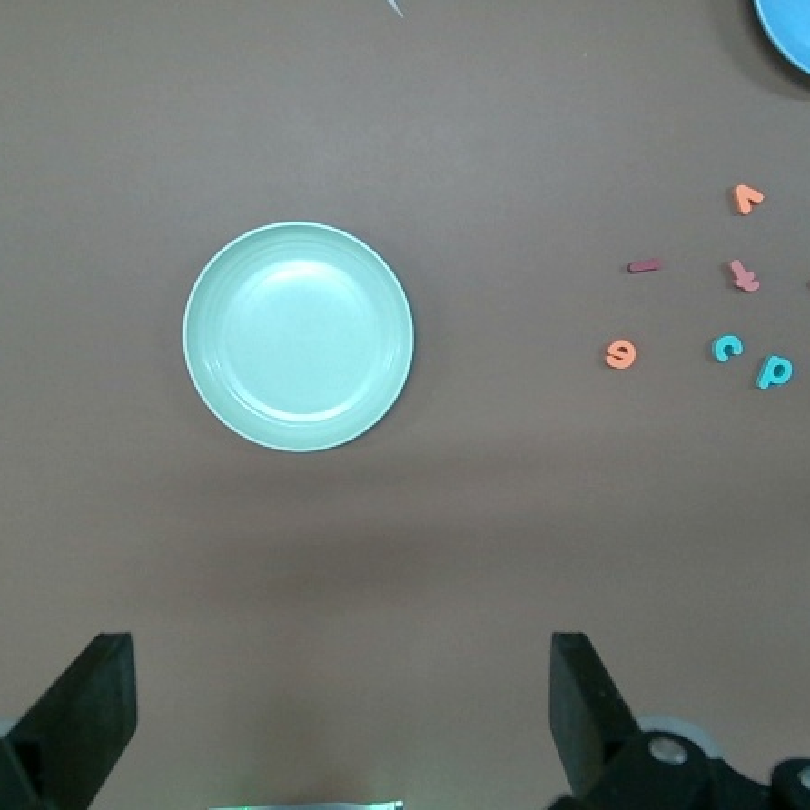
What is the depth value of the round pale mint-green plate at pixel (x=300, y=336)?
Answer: 24.5 inches.
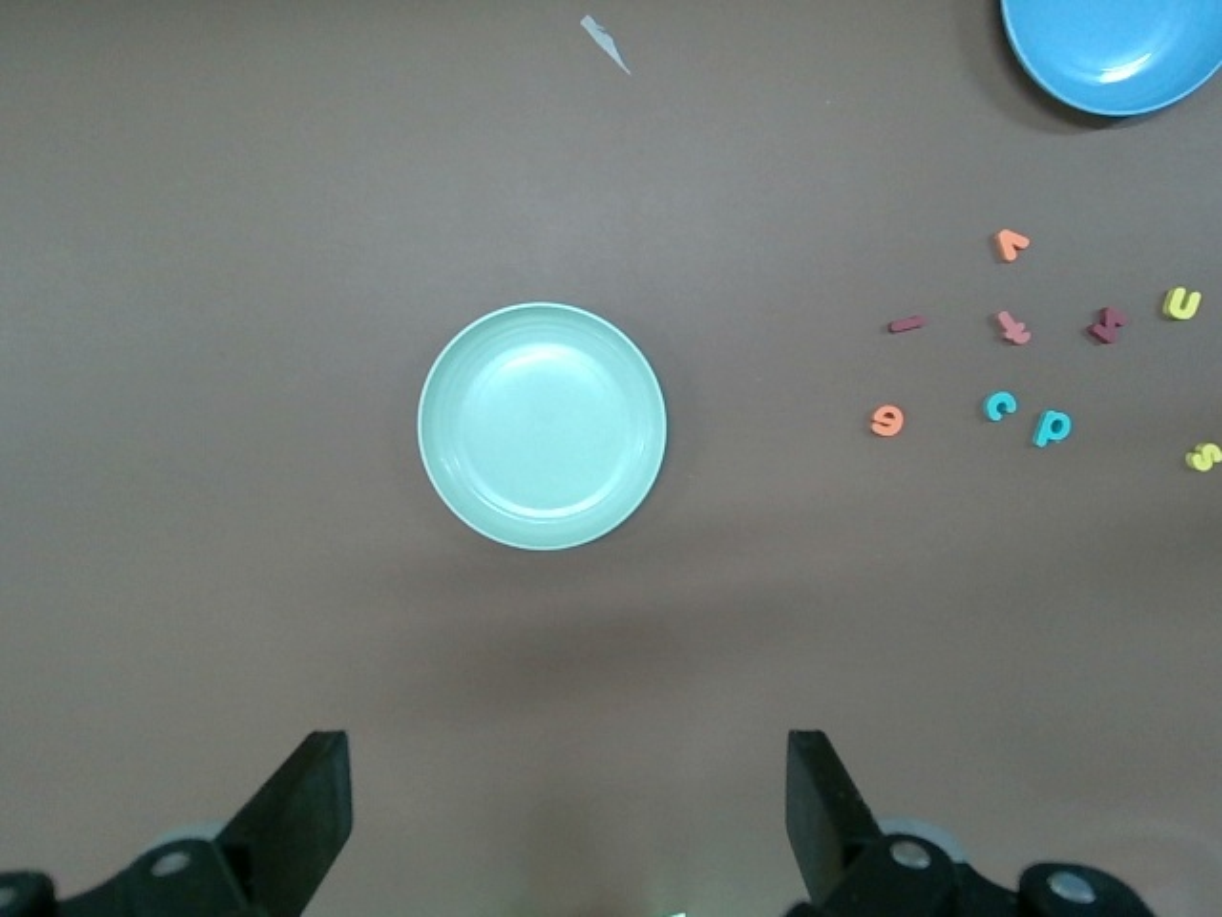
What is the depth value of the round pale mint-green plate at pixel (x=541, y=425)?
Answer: 23.9 inches.
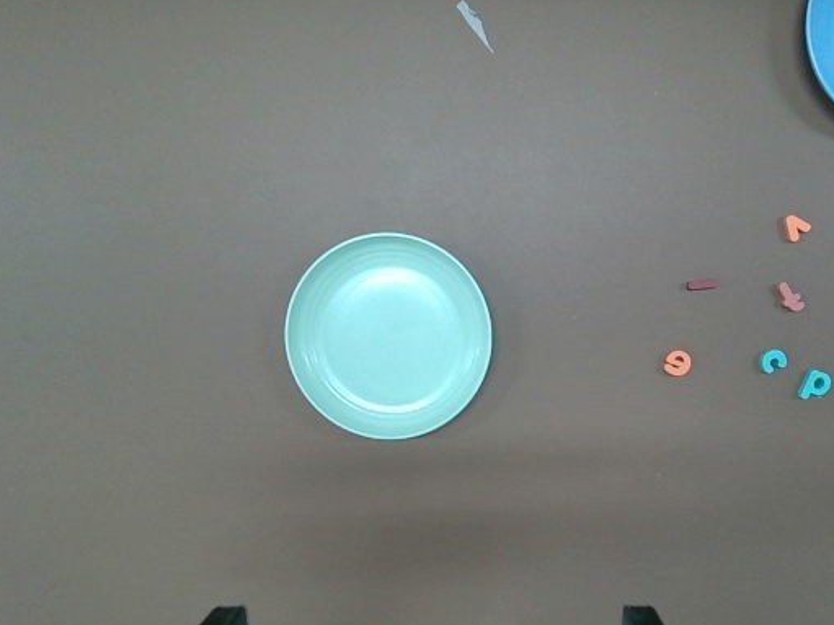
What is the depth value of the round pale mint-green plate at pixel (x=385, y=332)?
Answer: 24.4 inches.
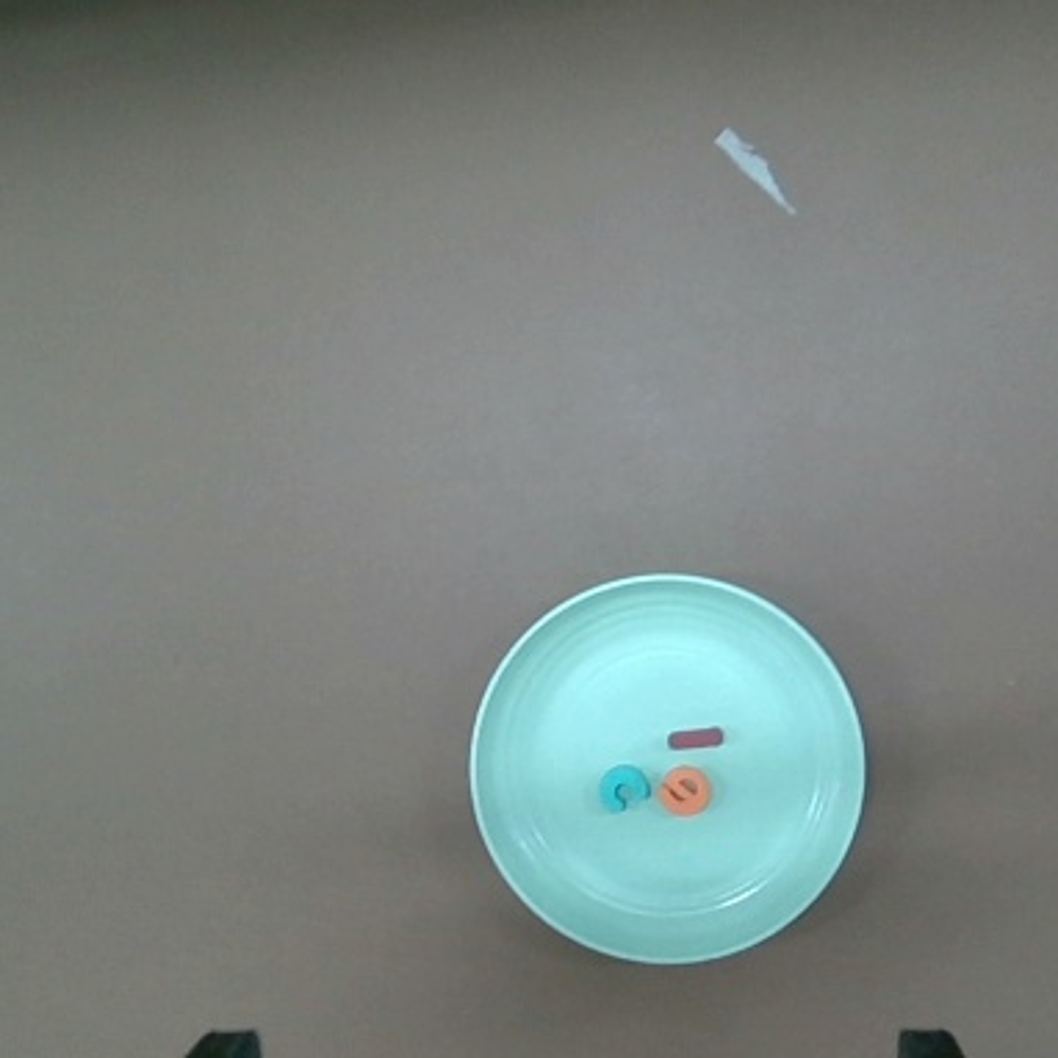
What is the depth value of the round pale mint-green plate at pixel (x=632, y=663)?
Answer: 21.7 inches.
